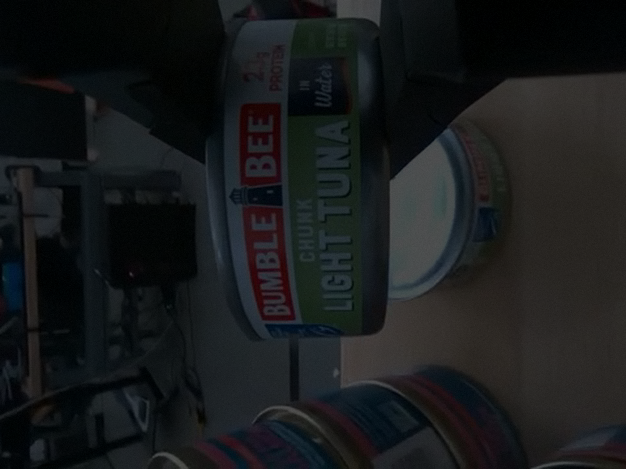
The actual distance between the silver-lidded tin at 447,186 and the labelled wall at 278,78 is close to 10 cm.
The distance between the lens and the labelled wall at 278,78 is 8 cm.
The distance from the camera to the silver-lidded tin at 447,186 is 16 cm.
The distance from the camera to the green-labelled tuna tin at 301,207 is 8 cm.
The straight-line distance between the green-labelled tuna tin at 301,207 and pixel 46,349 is 297 cm.
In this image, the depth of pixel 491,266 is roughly 18 cm.
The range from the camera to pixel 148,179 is 266 cm.
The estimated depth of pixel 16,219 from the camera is 241 cm.
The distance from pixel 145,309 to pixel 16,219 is 89 cm.
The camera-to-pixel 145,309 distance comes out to 286 cm.
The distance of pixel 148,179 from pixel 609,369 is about 278 cm.
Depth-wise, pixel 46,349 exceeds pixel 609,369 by 239 cm.
